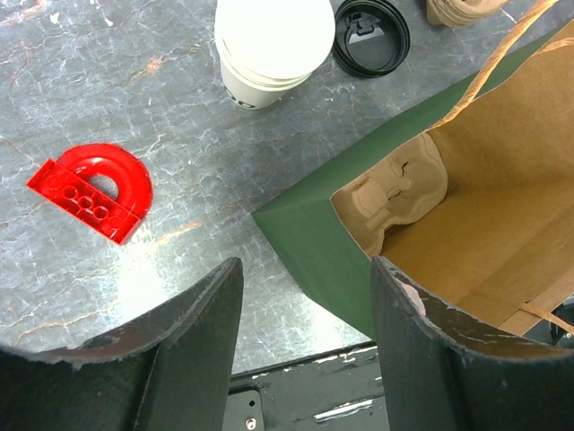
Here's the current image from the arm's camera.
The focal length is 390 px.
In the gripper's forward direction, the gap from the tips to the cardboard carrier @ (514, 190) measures 15.3 cm.
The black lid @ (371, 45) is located 37.2 cm from the end effector's fingertips.
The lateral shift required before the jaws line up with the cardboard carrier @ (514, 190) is 18.4 cm to the right.
